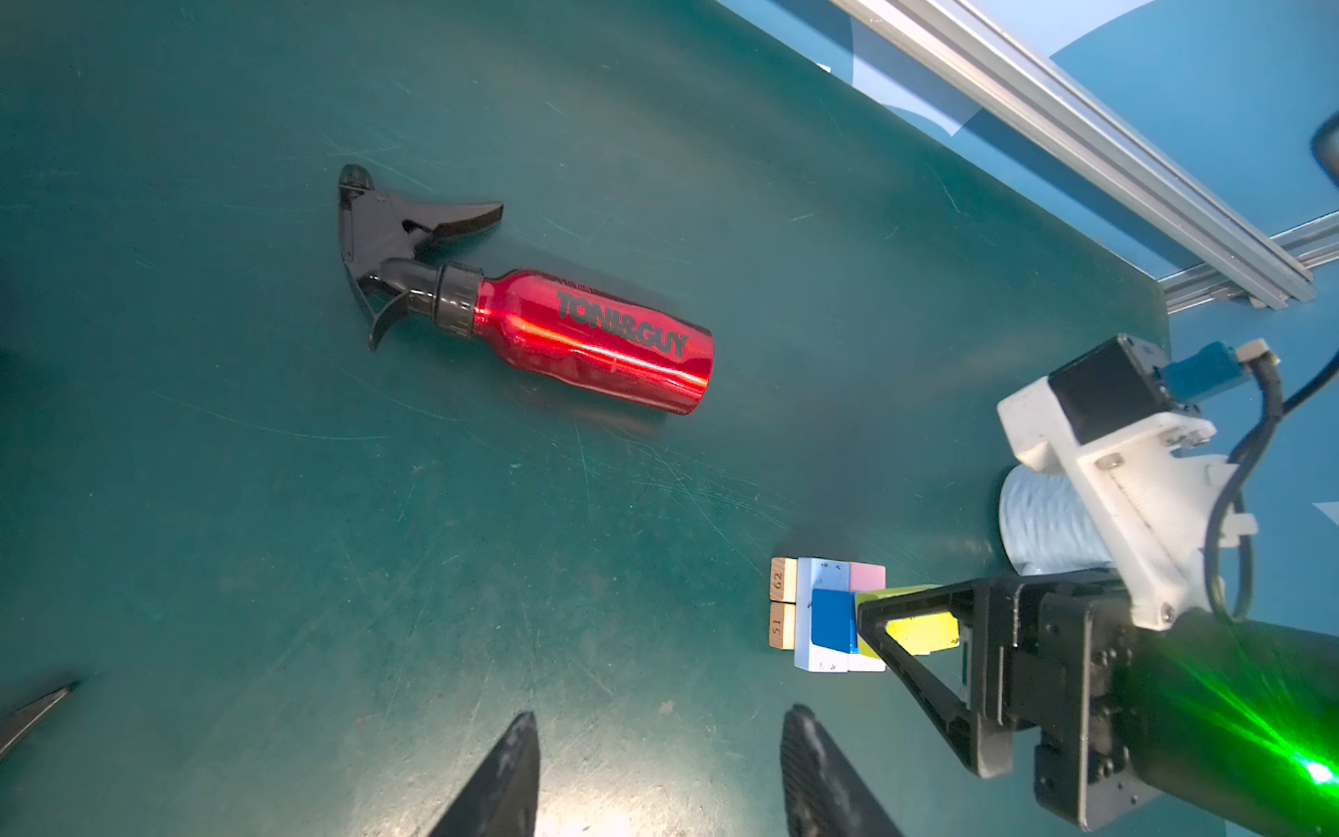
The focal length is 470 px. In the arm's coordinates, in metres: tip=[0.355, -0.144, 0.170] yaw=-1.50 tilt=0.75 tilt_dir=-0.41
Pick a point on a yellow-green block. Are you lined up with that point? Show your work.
Yellow-green block: at (923, 635)
Where the gripper would land if it went straight down: (529, 629)
Offset right in the image ≈ 0.178 m
Offset up in the image ≈ -0.005 m
Image right, in the arm's axes = (cos(yaw), sin(yaw)) = (cos(-1.50), sin(-1.50)) = (0.071, -0.997)
Image up, in the arm's axes = (-sin(yaw), cos(yaw)) = (0.997, 0.071)
Move = offset right × image right + offset up × image up = 0.178 × (0.071, -0.997) + (-0.005) × (0.997, 0.071) = (0.008, -0.178) m
Target = tip + move = (0.355, -0.144) + (0.008, -0.178) = (0.363, -0.322) m
Distance to move = √(0.008² + (-0.178)²) = 0.178 m
Lined up (within 0.02 m)? 0.178 ≥ 0.02, so no
